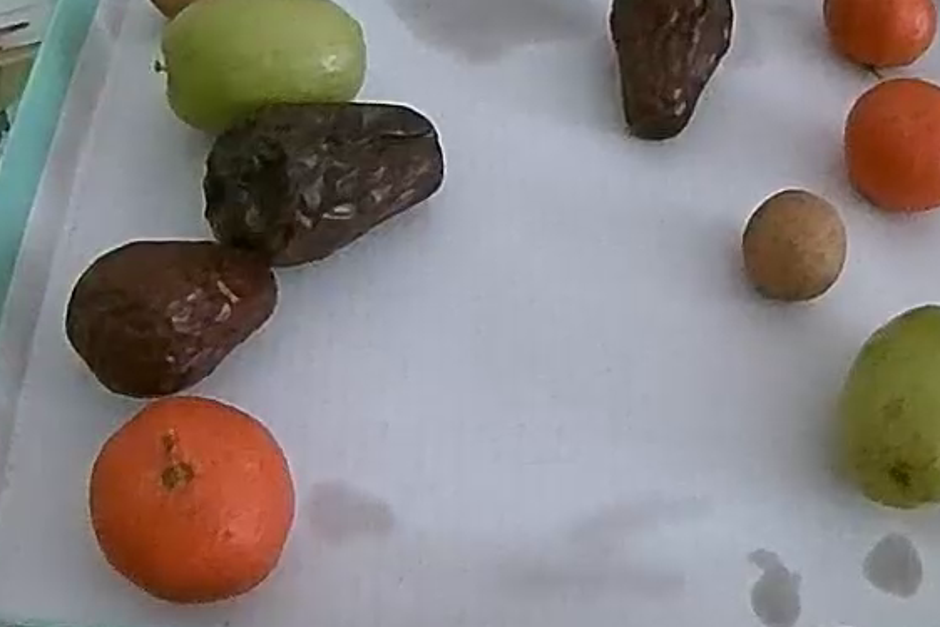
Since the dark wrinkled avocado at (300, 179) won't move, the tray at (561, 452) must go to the left in the image to meet it.
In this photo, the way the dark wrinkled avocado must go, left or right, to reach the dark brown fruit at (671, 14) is right.
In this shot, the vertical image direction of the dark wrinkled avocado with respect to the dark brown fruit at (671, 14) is down.
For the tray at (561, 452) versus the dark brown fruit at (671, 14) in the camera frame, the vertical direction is down.
